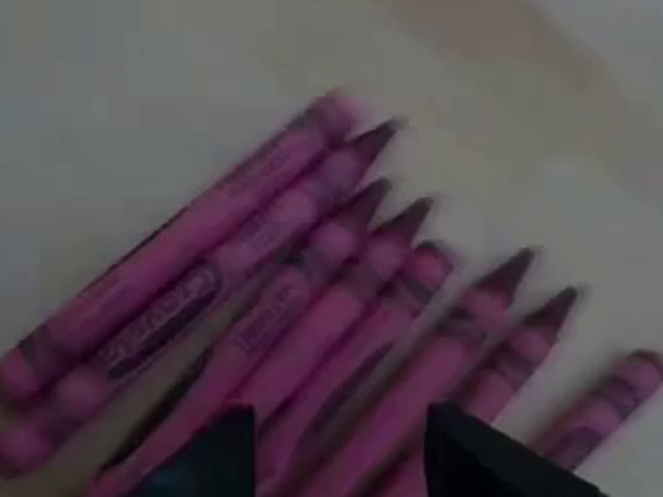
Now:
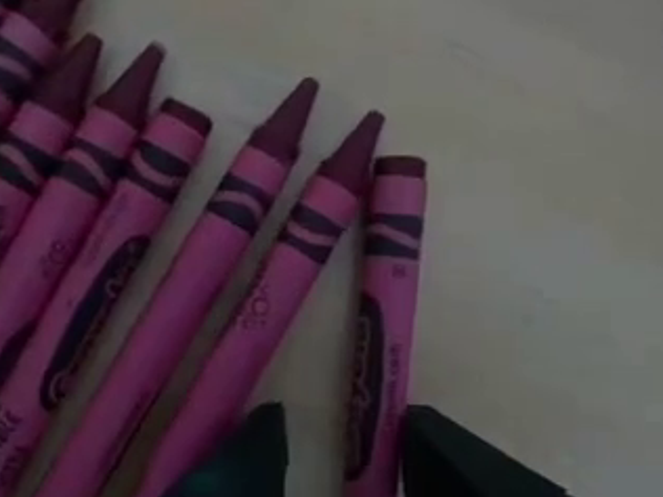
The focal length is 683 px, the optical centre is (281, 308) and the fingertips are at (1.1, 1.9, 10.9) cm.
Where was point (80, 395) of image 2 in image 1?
[313, 456]
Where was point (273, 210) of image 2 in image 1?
[484, 343]
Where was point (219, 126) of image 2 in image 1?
[458, 270]
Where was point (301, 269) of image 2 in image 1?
[502, 394]
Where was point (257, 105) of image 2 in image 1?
[488, 260]
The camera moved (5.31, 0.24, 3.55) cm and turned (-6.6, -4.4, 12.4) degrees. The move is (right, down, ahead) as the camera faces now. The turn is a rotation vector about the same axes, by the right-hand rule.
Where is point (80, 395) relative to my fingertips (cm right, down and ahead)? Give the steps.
In image 1: (313, 456)
Lens distortion: small
Without the rotation = (313, 456) rotated by (6.6, 4.4, -12.4) degrees = (387, 361)
Shift in x = 387 - 80 = 307 px
Pixels from centre = 387 - 281 = 106 px
Depth = (focal length × move right - pixels from centre × move ahead) / shift = (683 × 5.31 - 106 × 3.55) / 307 = (3626.73 - 376.3) / 307 = 3250.43 / 307 = 10.6 cm
Right of the camera = (x - centre x) × depth / focal length = (80 - 281) × 10.6 / 683 = -3.1 cm
Down from the camera = (y - centre y) × depth / focal length = (395 - 308) × 10.6 / 683 = 1.4 cm
Offset = (right, down, depth) - fingertips = (-3.1, 1.4, 10.6) - (1.1, 1.9, 10.9) = (-4.2, -0.5, -0.3) cm
Would the fingertips close on that exact spot? maybe
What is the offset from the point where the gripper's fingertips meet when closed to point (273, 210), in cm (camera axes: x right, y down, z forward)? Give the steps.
In image 1: (484, 343)
Lens distortion: small
Without the rotation = (484, 343) rotated by (6.6, 4.4, -12.4) degrees = (538, 213)
Shift in x = 538 - 273 = 265 px
Pixels from centre = 538 - 281 = 257 px
Depth = (focal length × move right - pixels from centre × move ahead) / shift = (683 × 5.31 - 257 × 3.55) / 265 = (3626.73 - 912.35) / 265 = 2714.38 / 265 = 10.2 cm
Right of the camera = (x - centre x) × depth / focal length = (273 - 281) × 10.2 / 683 = -0.1 cm
Down from the camera = (y - centre y) × depth / focal length = (210 - 308) × 10.2 / 683 = -1.5 cm
Offset = (right, down, depth) - fingertips = (-0.1, -1.5, 10.2) - (1.1, 1.9, 10.9) = (-1.2, -3.4, -0.7) cm
Would the fingertips close on that exact spot? no
